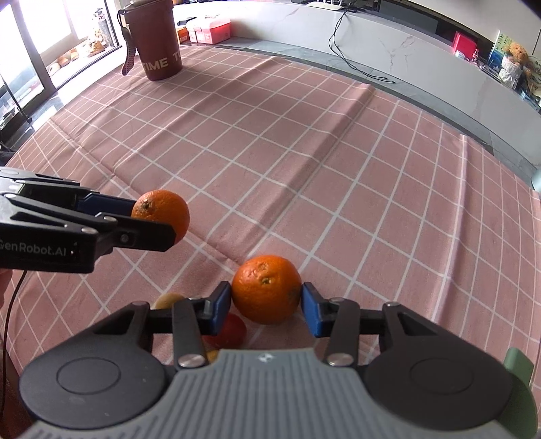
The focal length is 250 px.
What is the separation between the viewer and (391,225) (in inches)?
8.10

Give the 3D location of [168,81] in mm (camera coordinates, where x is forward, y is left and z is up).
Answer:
(350, 165, 244)

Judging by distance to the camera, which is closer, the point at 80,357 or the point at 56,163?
the point at 80,357

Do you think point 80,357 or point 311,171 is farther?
point 311,171

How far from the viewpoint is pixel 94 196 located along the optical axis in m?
0.148

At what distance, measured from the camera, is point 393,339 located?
6.2 centimetres

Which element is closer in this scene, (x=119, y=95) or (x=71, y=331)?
(x=71, y=331)

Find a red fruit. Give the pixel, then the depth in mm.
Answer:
[230, 333], 142 mm

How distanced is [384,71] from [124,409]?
5.266 feet

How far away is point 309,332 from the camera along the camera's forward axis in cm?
16.5

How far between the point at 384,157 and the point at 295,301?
198 millimetres

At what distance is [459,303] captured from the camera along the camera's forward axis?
166mm

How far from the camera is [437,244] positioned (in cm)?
19.5

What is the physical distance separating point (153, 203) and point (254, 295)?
0.087 metres

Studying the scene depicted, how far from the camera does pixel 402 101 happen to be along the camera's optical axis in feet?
1.016

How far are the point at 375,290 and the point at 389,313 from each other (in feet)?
0.354

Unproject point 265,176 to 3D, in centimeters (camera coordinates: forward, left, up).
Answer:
(23.5, 0.1, 4.7)

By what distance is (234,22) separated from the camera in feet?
4.374
